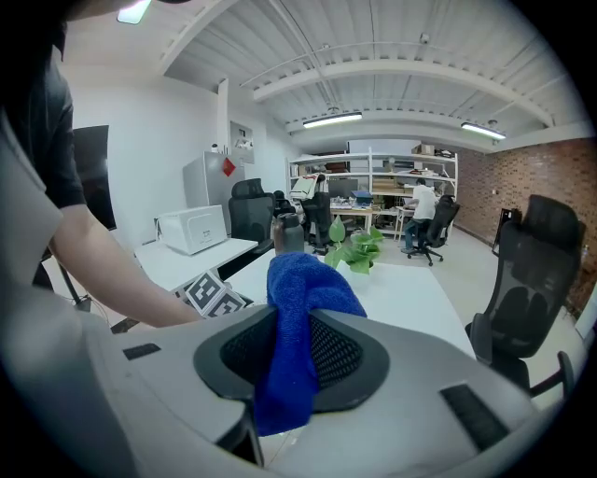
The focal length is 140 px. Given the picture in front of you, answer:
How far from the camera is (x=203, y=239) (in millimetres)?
777

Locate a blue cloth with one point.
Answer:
(297, 327)

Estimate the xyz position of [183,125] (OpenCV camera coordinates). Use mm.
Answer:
(-1322, -1320, 1142)

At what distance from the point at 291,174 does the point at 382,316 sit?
3579mm

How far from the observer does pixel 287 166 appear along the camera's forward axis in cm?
328.1

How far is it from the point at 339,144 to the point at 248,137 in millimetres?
2865

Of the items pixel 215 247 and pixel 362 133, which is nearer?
pixel 215 247

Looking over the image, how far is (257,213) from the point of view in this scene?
1259mm

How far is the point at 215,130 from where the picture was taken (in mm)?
1559

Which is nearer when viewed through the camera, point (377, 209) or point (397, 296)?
point (397, 296)

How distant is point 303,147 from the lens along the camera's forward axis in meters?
3.80

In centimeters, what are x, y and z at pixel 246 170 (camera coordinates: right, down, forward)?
(-73.8, -102.1, 199.7)

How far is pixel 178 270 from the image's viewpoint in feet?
1.84

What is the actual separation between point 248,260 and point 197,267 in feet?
1.09

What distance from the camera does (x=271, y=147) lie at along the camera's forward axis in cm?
267.4

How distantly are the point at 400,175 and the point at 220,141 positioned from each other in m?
3.26

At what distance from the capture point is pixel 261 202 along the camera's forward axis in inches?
48.80

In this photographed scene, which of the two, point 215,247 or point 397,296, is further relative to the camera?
point 215,247
